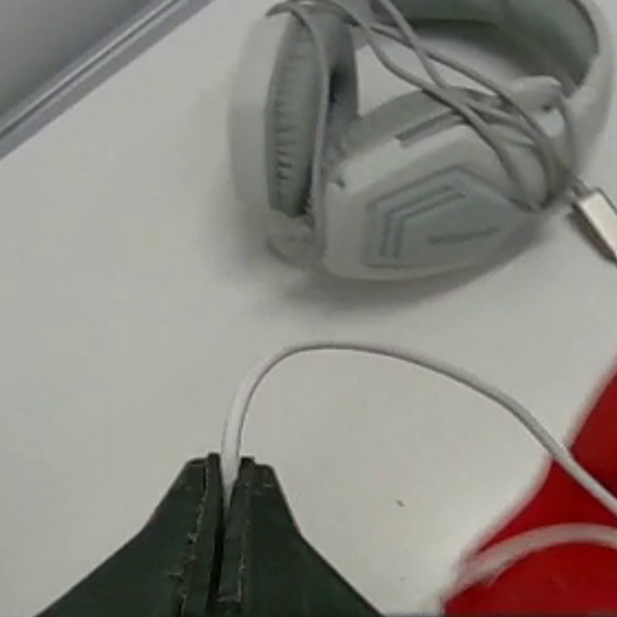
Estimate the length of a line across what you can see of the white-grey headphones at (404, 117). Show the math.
Physical size ≈ 18.0 cm
Endpoints: (231, 117), (604, 117)
Size in pixels = 604 - 231 = 373 px
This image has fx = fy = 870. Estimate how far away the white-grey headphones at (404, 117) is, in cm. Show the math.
Depth = focal length · physical size / size in pixels = 870 · 18.0 / 373 = 42.0 cm
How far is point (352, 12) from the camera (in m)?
0.44
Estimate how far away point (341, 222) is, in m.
0.41
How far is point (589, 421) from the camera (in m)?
0.23
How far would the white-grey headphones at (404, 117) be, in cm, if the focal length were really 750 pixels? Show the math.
Depth = focal length · physical size / size in pixels = 750 · 18.0 / 373 = 36.2 cm
